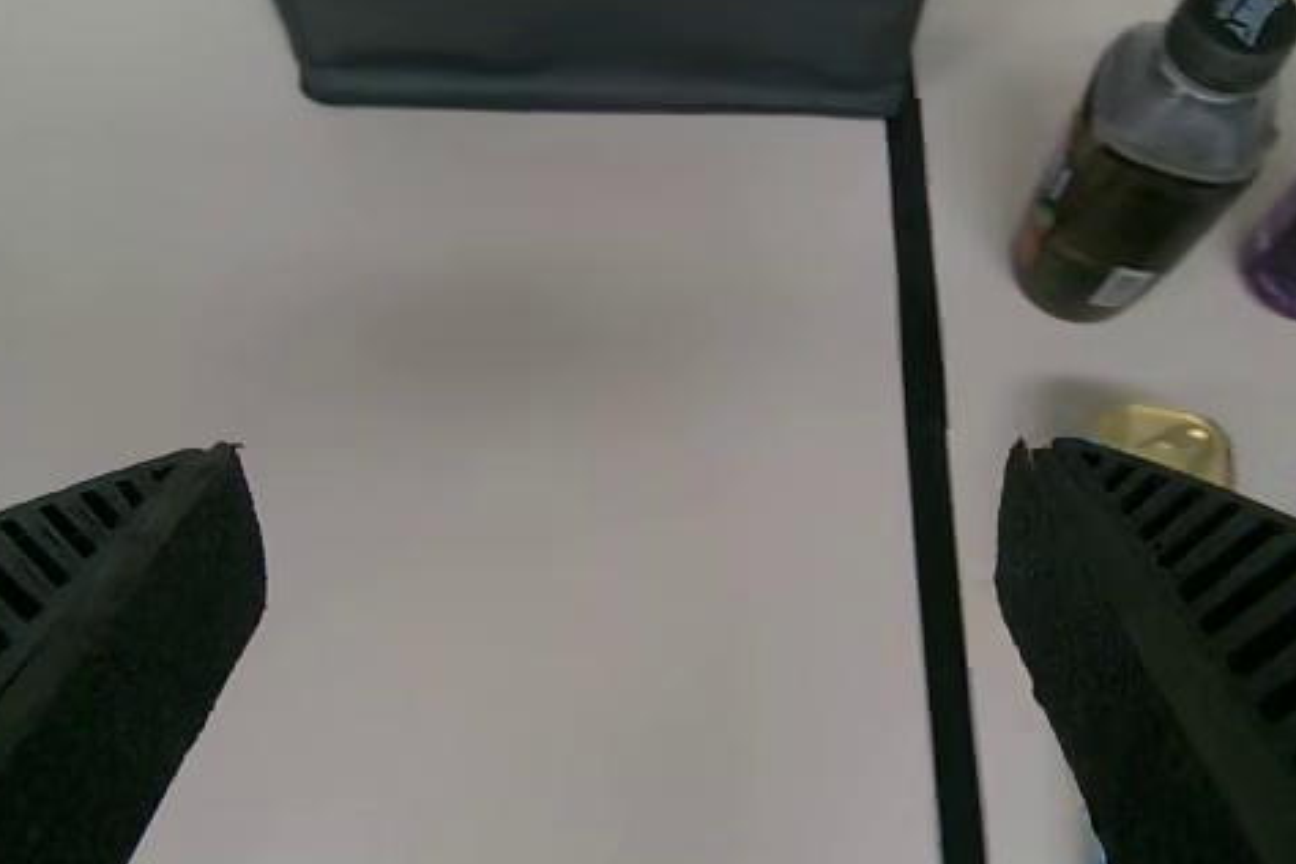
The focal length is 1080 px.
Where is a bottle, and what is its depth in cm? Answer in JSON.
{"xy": [1171, 138], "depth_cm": 38.2}
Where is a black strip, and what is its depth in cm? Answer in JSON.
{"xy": [920, 334], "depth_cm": 49.2}
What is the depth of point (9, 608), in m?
0.08
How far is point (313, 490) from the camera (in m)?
0.45
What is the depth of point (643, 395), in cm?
47.6
